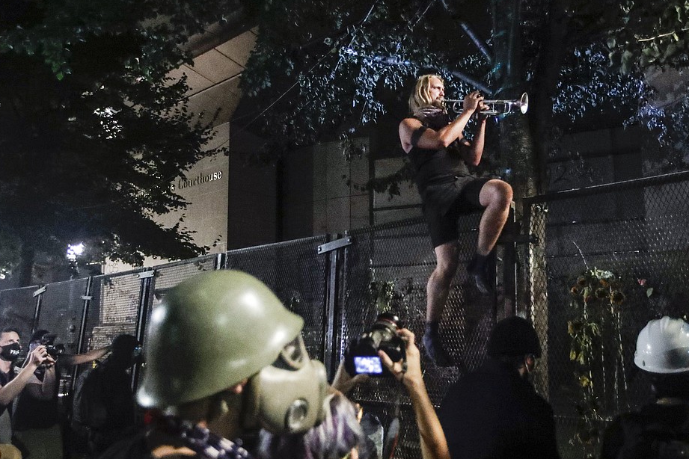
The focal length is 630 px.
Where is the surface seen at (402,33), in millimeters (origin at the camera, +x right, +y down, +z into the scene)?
(927, -3097, 9959)

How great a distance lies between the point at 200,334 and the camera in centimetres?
170

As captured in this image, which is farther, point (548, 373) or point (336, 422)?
point (548, 373)

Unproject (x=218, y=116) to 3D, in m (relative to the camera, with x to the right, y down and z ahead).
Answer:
(-4.22, -3.77, 21.42)

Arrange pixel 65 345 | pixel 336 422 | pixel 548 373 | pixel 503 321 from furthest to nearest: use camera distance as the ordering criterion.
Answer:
pixel 65 345 → pixel 548 373 → pixel 503 321 → pixel 336 422

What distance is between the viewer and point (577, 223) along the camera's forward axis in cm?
491

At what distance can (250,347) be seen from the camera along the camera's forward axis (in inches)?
68.2

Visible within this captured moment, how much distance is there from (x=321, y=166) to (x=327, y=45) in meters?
10.0

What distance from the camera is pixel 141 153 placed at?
18730 millimetres

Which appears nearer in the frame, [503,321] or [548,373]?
[503,321]

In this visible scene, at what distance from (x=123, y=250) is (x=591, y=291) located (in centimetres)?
1619

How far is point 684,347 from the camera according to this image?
314cm

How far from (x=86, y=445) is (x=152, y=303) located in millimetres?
2094

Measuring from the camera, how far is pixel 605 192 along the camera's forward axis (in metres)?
3.92

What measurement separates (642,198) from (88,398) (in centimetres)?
540

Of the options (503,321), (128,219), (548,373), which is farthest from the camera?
(128,219)

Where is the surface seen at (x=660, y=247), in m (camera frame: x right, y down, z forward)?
(1.99, 0.11, 3.85)

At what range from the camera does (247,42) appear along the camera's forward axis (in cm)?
2034

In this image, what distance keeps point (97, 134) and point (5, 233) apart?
3.43 meters

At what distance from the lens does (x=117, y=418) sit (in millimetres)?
5740

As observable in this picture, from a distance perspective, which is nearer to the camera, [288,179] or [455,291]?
[455,291]

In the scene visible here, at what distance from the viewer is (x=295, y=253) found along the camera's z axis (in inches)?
260

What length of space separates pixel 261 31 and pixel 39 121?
9.08m
